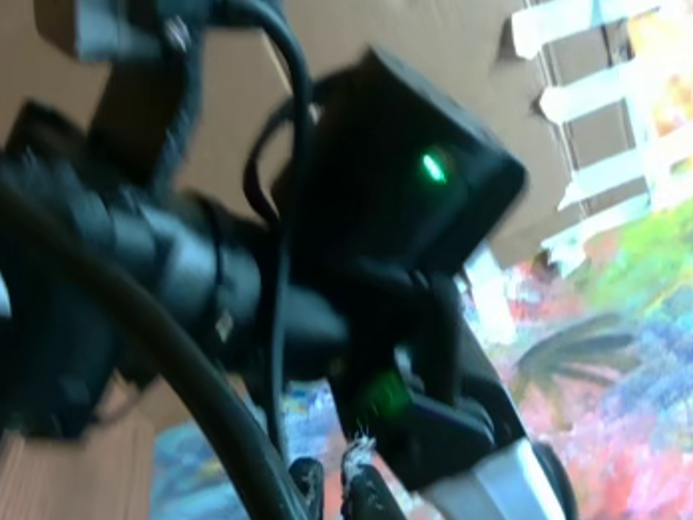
As seen in the photo, which lies farther from the camera: point (504,204) or point (206,10)?
Options: point (504,204) | point (206,10)
-> point (504,204)
Which of point (486,10) and point (357,162) is the camera farther from?
Options: point (486,10) | point (357,162)
-> point (486,10)
Point (590,299) is how far from the camera?
Options: 109 cm | 71 cm
-> 109 cm
